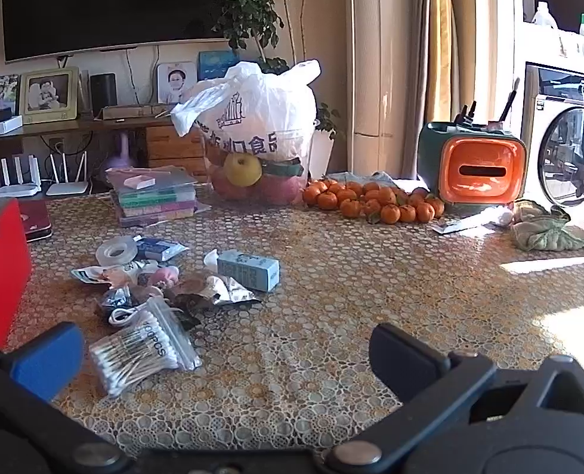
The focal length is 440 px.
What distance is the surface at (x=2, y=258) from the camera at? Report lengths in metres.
Looks like 0.425 metres.
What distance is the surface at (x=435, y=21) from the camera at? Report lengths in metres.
Looks like 1.552 metres.
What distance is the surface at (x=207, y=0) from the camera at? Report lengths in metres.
Looks like 1.839 metres.
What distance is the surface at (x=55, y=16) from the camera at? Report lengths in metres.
Looks like 1.731 metres.
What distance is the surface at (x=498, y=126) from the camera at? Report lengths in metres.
Looks like 0.803 metres.
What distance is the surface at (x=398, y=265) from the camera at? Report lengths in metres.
Looks like 0.601 metres.
